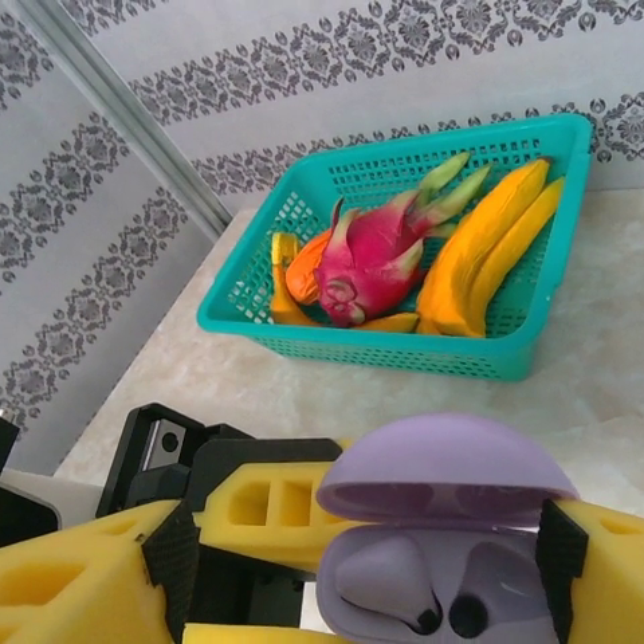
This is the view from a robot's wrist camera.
the lid @ (447, 470) left/right of gripper ... right
the lid @ (447, 470) depth ... 9.0 centimeters
the lid @ (447, 470) up/down from approach axis (gripper frame) ... 1.1 centimeters up
